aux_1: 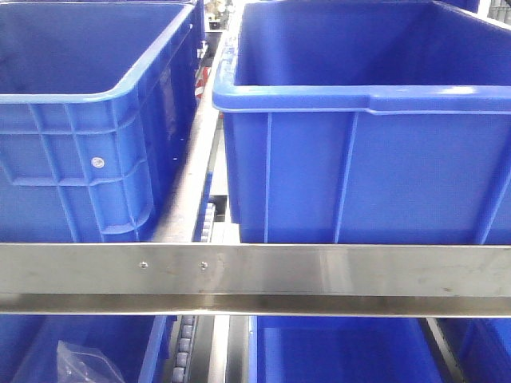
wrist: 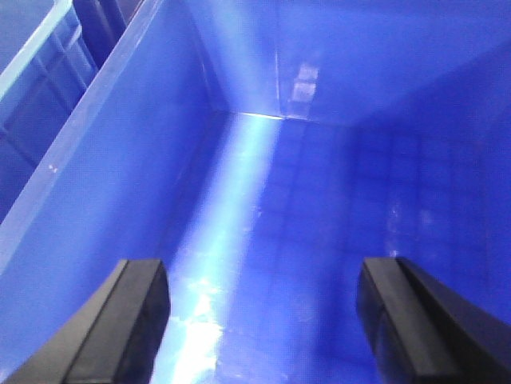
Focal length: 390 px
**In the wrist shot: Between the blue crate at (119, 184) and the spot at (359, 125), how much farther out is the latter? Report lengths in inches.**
5.2

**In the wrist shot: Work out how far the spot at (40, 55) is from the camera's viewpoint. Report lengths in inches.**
13.0

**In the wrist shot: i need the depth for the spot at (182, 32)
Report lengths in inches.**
15.1

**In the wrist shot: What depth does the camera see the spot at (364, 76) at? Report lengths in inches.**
15.6

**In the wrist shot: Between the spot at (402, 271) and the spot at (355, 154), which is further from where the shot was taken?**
spot at (355, 154)

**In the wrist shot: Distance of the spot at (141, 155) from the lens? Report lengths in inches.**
13.5

